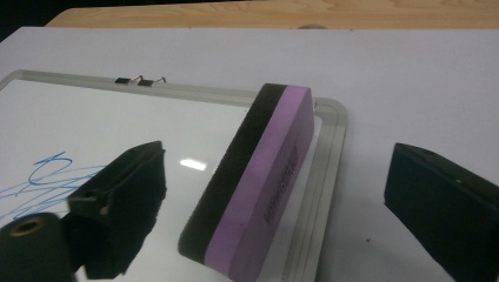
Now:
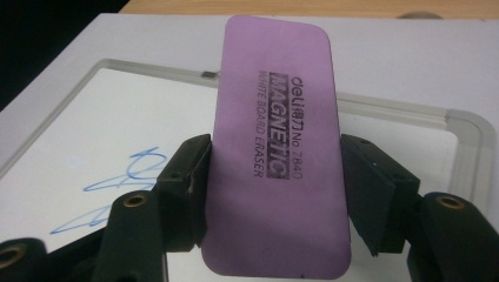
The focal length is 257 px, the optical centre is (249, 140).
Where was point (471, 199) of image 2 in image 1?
[327, 168]
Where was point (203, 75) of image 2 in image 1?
[116, 82]
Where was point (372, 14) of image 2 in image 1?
[275, 26]
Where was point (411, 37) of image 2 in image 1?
[299, 43]
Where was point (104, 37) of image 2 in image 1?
[22, 49]
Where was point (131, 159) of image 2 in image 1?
[35, 166]
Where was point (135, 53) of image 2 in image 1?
[55, 64]
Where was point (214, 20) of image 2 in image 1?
[136, 32]
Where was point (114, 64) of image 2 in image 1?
[29, 74]
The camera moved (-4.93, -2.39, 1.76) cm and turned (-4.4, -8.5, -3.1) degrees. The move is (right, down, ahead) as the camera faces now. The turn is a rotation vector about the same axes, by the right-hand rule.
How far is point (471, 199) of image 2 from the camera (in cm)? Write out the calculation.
In image 1: (327, 168)
Lens distortion: small
Corrected for the turn = (327, 168) rotated by (4.4, 8.5, 3.1) degrees = (369, 155)
Disparity in x = 369 - 471 = -102 px
Pixels from centre = 369 - 249 = 120 px
Depth = (focal length * move right - pixels from centre * move ahead) / disparity = (257 * (-4.93) - 120 * 1.76) / (-102) = (-1267.01 - 211.2) / (-102) = -1478.21 / (-102) = 14.5 cm
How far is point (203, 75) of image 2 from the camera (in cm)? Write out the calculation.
In image 1: (116, 82)
Lens distortion: small
Corrected for the turn = (116, 82) rotated by (4.4, 8.5, 3.1) degrees = (163, 59)
Disparity in x = 163 - 203 = -40 px
Pixels from centre = 163 - 249 = -86 px
Depth = (focal length * move right - pixels from centre * move ahead) / disparity = (257 * (-4.93) - (-86) * 1.76) / (-40) = (-1267.01 - (-151.36)) / (-40) = -1115.65 / (-40) = 27.9 cm
